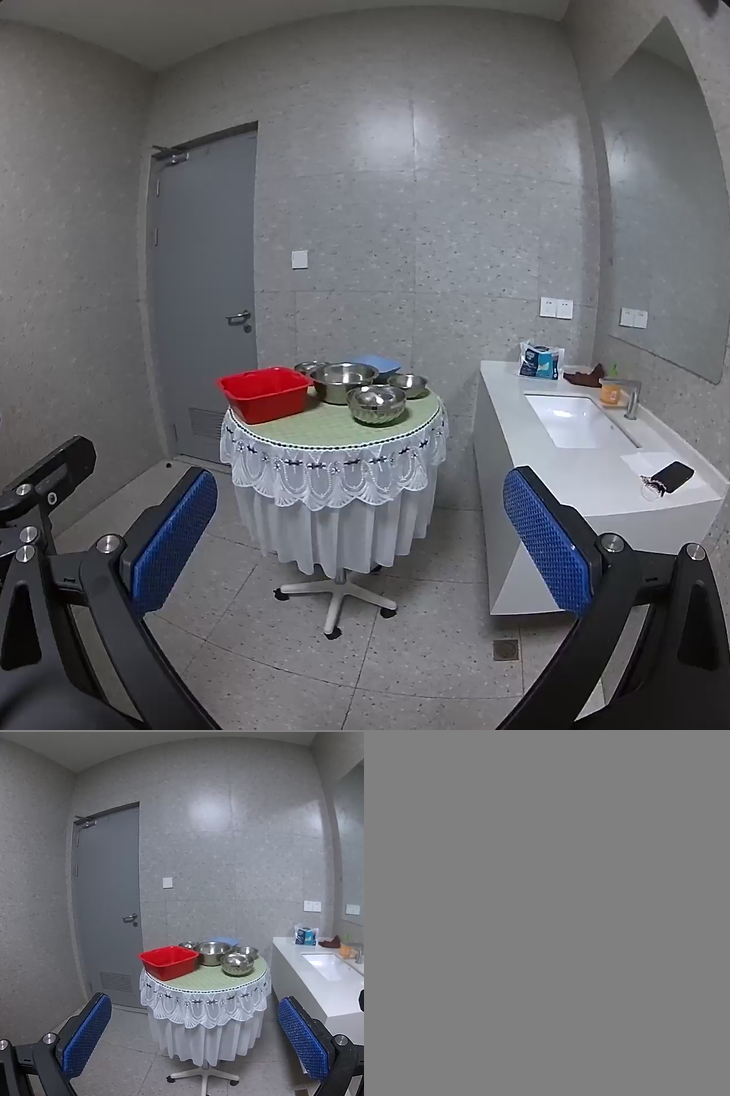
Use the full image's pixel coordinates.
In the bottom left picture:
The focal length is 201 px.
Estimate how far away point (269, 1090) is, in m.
0.93
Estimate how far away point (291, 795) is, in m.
1.28
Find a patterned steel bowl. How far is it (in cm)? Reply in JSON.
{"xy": [237, 963], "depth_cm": 82.2}
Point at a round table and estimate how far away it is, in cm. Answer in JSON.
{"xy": [193, 982], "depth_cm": 78.9}
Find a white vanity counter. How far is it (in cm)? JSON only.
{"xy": [322, 987], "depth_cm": 76.0}
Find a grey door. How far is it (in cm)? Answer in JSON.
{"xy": [107, 907], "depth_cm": 187.9}
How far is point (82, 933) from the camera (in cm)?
201.7
